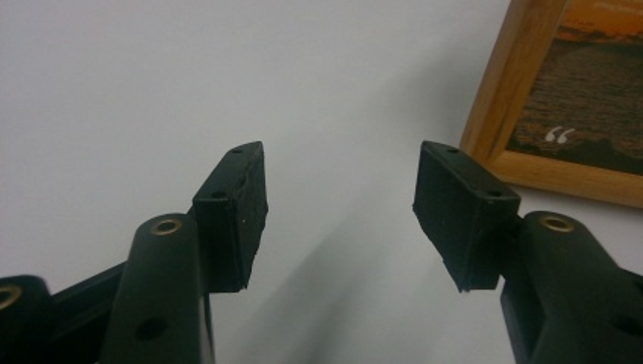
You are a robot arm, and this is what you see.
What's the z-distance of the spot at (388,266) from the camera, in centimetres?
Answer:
14.4 centimeters
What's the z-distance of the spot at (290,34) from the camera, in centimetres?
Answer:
25.7 centimeters
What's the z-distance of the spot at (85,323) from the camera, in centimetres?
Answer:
6.1 centimeters
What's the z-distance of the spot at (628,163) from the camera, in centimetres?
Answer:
17.1 centimeters
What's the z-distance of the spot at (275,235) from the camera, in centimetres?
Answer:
14.8 centimeters
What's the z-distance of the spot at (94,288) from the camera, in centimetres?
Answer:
6.5 centimeters
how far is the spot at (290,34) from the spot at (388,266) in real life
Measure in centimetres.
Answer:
19.8 centimeters
